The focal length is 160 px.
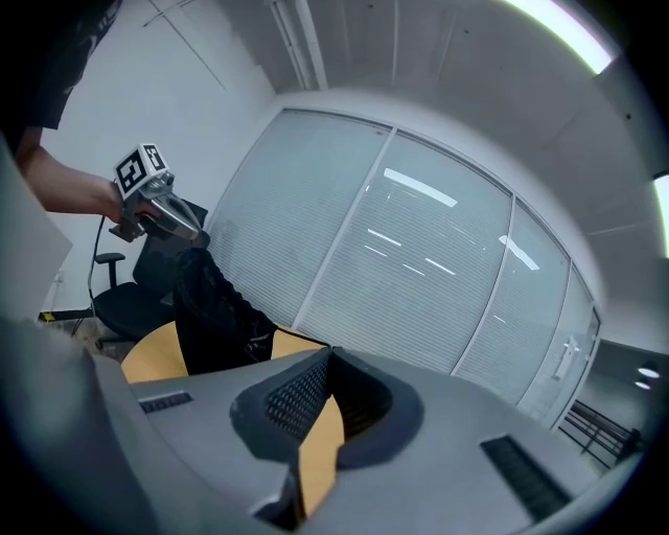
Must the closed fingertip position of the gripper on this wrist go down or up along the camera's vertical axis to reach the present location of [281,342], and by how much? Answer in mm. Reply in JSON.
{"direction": "down", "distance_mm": 308}

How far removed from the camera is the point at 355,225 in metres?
0.944

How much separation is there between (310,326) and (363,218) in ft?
2.447

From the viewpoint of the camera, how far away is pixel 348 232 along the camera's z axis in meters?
0.949

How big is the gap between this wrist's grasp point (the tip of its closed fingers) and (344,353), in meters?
0.016

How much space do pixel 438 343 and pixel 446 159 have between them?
1.286m

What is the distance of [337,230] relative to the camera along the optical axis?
0.964 metres

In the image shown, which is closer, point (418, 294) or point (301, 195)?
point (418, 294)

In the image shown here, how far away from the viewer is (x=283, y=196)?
3.370 feet

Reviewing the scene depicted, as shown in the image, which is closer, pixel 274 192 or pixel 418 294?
pixel 418 294

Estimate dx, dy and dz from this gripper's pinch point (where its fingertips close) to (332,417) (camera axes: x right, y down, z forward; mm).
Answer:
(1, 443, 314)

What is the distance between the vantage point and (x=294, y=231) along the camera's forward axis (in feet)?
3.295

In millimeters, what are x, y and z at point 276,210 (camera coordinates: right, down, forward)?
(-408, -422, 1030)

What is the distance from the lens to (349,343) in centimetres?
91.5

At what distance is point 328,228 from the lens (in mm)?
973

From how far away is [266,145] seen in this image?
42.44 inches

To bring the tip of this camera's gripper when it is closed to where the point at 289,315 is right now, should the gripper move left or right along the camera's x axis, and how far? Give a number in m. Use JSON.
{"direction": "left", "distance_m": 0.291}

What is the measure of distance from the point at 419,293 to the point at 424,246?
0.939ft

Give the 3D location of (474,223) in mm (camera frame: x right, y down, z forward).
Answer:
(931, -320, 832)

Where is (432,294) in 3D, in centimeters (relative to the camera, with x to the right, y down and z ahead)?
(58.6, 14.0, 85.8)

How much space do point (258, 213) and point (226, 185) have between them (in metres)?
0.494

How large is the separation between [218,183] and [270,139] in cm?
57.5

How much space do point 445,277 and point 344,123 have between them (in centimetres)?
136.2

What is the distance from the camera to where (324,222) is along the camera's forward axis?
3.208 feet
